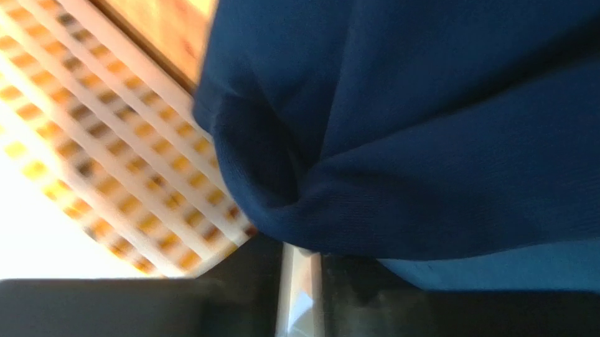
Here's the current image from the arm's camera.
Input: Please tell me whether the point at x=12, y=143 or the point at x=277, y=264 is farther from the camera.
Output: point at x=12, y=143
Input: Please tell me whether the point at x=90, y=134 or the point at x=401, y=5 is farther from the camera.
Output: point at x=90, y=134
Input: Please tell me whether the point at x=134, y=82 or the point at x=506, y=106 is farther from the camera.
Output: point at x=134, y=82
Input: What's the length of the vector from the point at x=90, y=134 to the point at x=277, y=264, in inches? Round it. Digits only.
Output: 5
Input: What's the camera depth reading for the point at x=139, y=166, in inches? Round it. Digits only.
Output: 7
